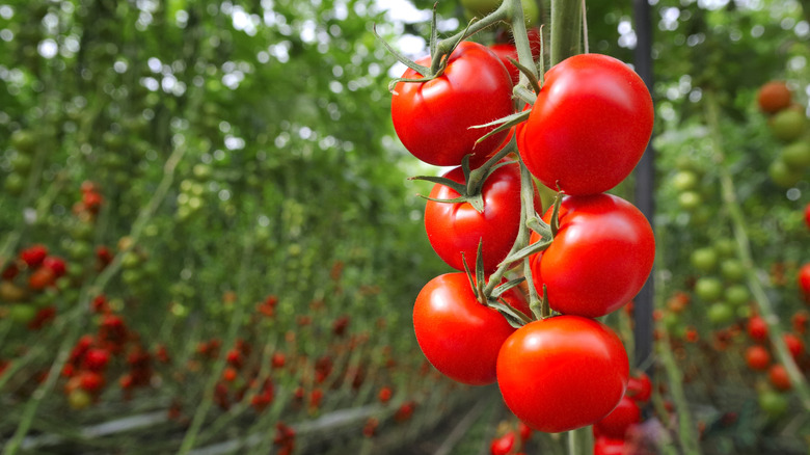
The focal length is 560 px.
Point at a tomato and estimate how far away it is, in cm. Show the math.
Location: (588, 125)
Endpoints: (554, 188), (621, 62)
Span in pixels = sqrt((621 - 554)**2 + (188 - 62)**2) = 143 px
True span ~ 6.9 cm
Depth = focal length * true span / span in pixels = 560 * 6.9 / 143 = 27.0 cm
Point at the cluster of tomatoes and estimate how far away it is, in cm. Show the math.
Location: (560, 240)
Endpoints: (494, 53), (550, 430)
Span in pixels = sqrt((550 - 494)**2 + (430 - 53)**2) = 381 px
True span ~ 19.3 cm
Depth = focal length * true span / span in pixels = 560 * 19.3 / 381 = 28.4 cm
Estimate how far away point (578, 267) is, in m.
0.272
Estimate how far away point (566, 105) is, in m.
0.262
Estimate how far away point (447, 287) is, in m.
0.317
